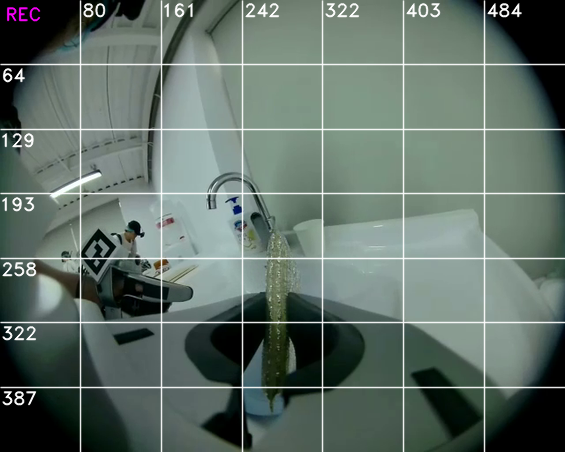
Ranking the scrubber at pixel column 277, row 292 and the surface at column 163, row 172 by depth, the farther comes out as the surface at column 163, row 172.
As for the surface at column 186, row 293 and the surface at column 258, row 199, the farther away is the surface at column 258, row 199.
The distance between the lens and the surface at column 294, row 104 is 40.4 cm.
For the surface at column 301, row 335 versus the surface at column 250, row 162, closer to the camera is the surface at column 301, row 335.
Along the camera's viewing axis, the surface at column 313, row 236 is 29.4 cm out.
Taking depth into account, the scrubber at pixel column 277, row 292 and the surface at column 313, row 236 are 21.4 cm apart.
